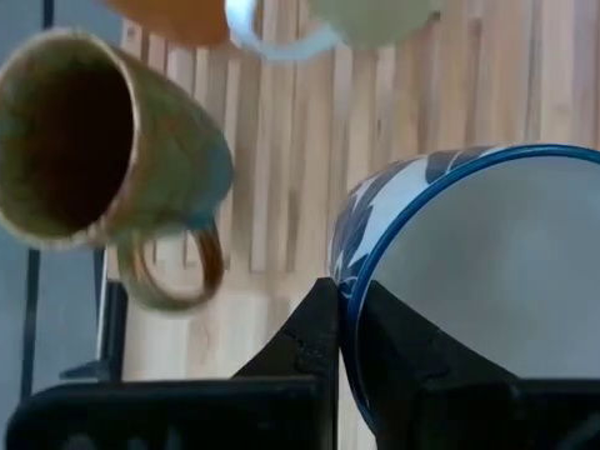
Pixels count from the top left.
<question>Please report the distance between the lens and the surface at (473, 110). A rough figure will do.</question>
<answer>240 mm.</answer>
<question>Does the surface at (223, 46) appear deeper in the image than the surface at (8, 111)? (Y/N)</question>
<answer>Y.</answer>
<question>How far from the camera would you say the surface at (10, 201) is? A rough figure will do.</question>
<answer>205 mm.</answer>
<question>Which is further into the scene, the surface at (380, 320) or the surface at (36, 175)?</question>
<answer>The surface at (36, 175).</answer>
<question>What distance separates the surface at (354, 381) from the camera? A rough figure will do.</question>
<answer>93 mm.</answer>
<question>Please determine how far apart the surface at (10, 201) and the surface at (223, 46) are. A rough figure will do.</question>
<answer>178 mm.</answer>
